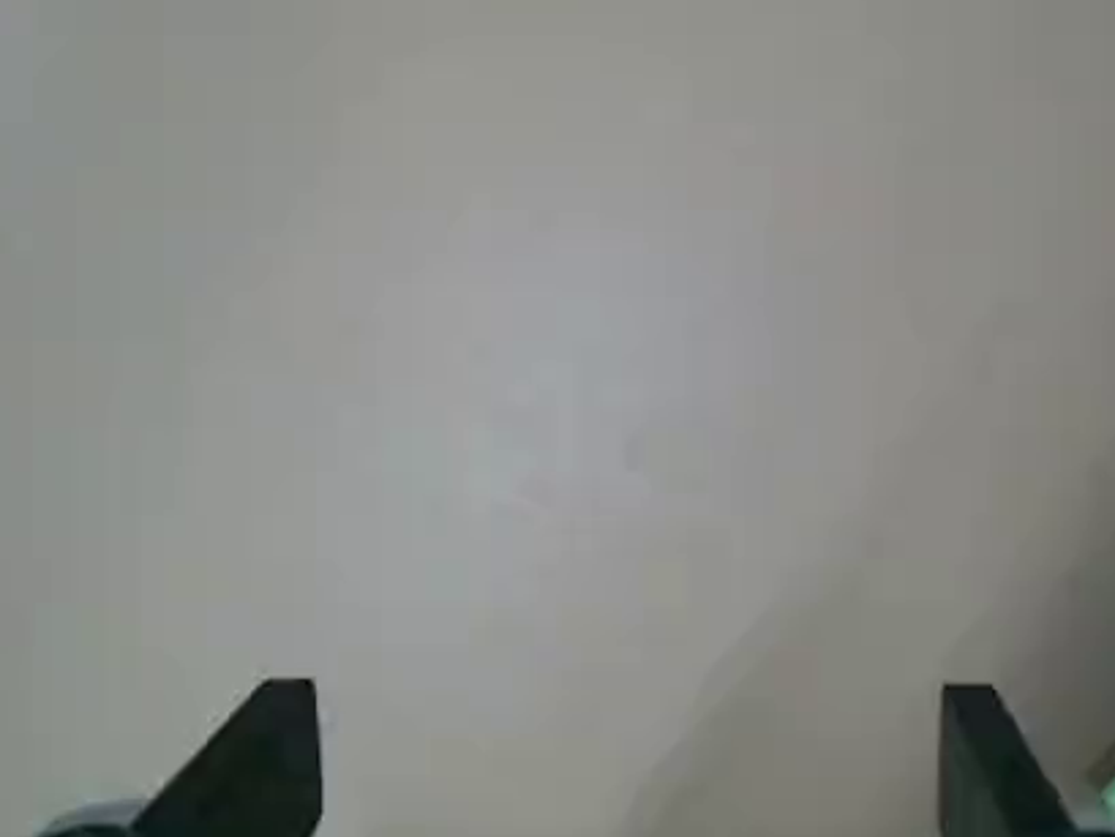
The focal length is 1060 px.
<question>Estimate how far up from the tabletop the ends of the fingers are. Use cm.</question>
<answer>44.3 centimeters</answer>
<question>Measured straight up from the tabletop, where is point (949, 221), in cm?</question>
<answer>0.0 centimeters</answer>
